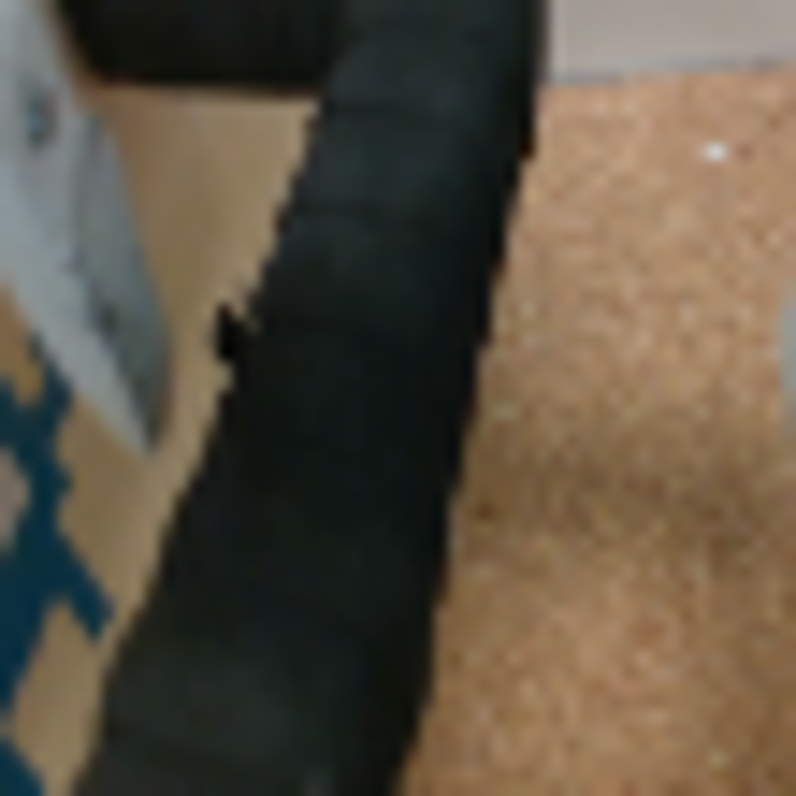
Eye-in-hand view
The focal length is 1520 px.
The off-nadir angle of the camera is 44°.
